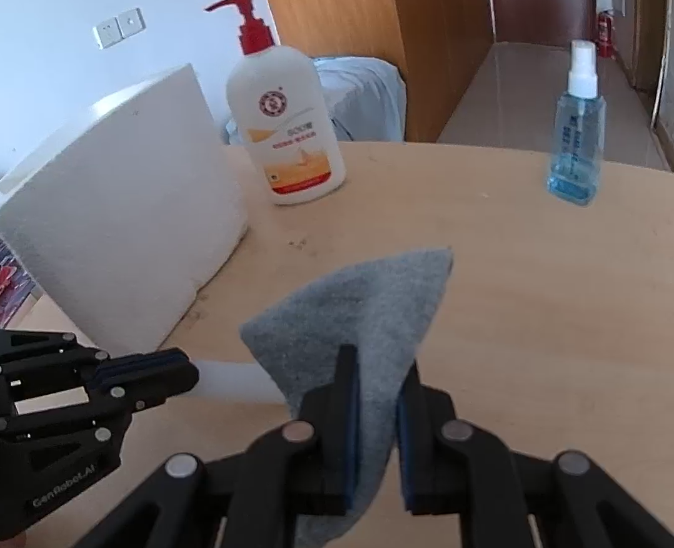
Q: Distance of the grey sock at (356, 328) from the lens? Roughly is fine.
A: Around 0.12 metres
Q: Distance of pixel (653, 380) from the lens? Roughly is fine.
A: Around 0.15 metres
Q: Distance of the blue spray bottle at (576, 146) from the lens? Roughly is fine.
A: Around 0.23 metres
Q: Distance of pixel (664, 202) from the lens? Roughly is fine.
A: Around 0.23 metres
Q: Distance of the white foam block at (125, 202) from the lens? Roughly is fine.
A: Around 0.22 metres
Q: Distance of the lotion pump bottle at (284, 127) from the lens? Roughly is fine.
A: Around 0.30 metres
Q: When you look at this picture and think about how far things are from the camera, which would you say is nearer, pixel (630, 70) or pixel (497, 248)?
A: Pixel (497, 248)
